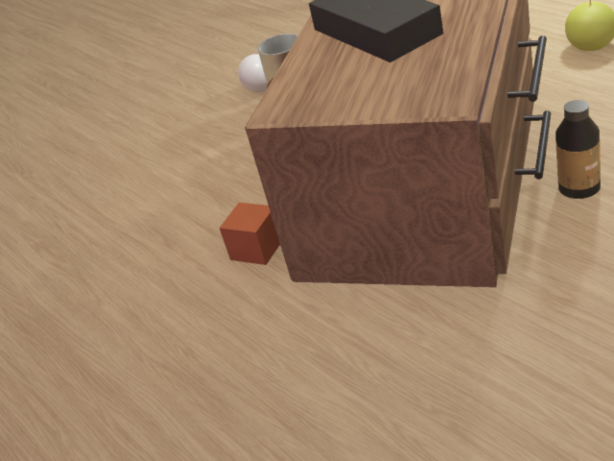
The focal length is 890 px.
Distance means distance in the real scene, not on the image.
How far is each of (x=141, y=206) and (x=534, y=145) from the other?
1.968ft

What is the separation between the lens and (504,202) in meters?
1.04

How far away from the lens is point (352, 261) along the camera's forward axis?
1105mm

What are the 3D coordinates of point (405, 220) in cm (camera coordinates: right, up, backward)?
(11.5, 1.2, -103.9)

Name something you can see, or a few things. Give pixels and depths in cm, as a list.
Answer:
- box (379, 24): 106.5 cm
- cube (249, 233): 117.0 cm

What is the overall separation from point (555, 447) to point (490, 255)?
0.814 ft

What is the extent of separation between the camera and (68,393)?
1.08m

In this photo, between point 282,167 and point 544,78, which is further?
point 544,78

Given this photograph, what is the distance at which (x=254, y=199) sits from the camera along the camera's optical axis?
1.33 metres

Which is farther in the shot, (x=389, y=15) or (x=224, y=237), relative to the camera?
(x=224, y=237)

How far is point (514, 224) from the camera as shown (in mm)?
1152

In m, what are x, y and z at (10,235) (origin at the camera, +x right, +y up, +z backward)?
(-0.467, -0.008, -1.396)

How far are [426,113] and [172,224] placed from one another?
0.51 meters

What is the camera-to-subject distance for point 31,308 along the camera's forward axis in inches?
48.61

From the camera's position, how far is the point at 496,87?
3.247 ft

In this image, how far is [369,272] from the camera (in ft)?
3.64

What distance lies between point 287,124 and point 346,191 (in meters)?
0.11

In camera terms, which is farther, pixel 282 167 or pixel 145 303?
pixel 145 303
